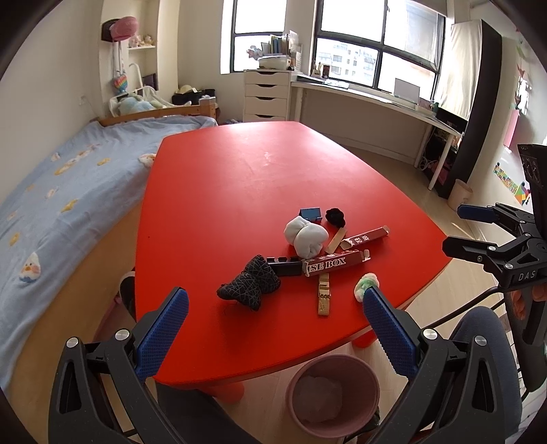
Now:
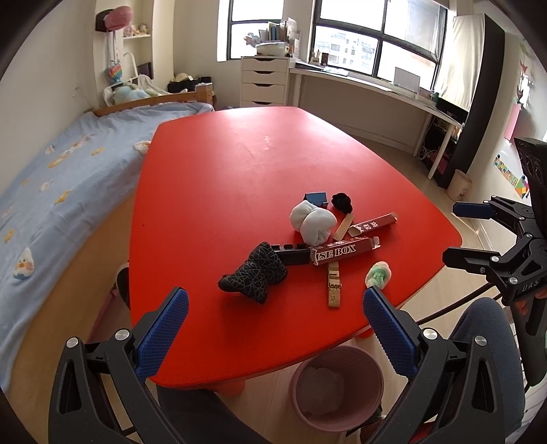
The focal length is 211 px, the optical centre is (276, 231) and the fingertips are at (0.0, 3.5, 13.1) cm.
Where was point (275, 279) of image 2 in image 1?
[268, 289]
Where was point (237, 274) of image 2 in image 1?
[233, 283]
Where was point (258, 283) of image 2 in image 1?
[252, 291]
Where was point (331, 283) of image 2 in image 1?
[321, 293]
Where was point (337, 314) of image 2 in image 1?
[326, 322]
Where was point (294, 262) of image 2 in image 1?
[287, 273]
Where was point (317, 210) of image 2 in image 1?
[309, 225]
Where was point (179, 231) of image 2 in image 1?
[182, 243]
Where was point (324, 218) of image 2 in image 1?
[315, 233]
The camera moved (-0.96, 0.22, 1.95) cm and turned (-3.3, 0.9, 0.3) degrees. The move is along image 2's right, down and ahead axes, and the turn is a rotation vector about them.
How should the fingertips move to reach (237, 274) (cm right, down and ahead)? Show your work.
Same point in image 1: (233, 283)
Lens distortion: small
Corrected for the turn = (233, 283) rotated by (3.3, -0.9, -0.3) degrees = (230, 271)
Shift in x = 230 - 237 = -7 px, too small to triangulate
Estimated depth ~ 17.6 cm
Right of the camera = (x - centre x) * depth / focal length = (237 - 276) * 17.6 / 211 = -3.3 cm
Down from the camera = (y - centre y) * depth / focal length = (274 - 231) * 17.6 / 211 = 3.6 cm
From the fingertips = (right, down, depth) - fingertips = (-3.3, 3.6, 17.6) - (0.0, 3.5, 13.1) = (-3.3, 0.1, 4.5) cm
Between the fingers? no
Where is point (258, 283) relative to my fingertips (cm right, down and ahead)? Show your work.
Same point in image 1: (252, 291)
Lens distortion: small
Corrected for the turn = (252, 291) rotated by (3.3, -0.9, -0.3) degrees = (249, 278)
Shift in x = 249 - 258 = -9 px, too small to triangulate
Estimated depth ~ 17.6 cm
Right of the camera = (x - centre x) * depth / focal length = (258 - 276) * 17.6 / 211 = -1.5 cm
Down from the camera = (y - centre y) * depth / focal length = (283 - 231) * 17.6 / 211 = 4.3 cm
From the fingertips = (right, down, depth) - fingertips = (-1.5, 4.3, 17.6) - (0.0, 3.5, 13.1) = (-1.5, 0.8, 4.5) cm
Between the fingers? no
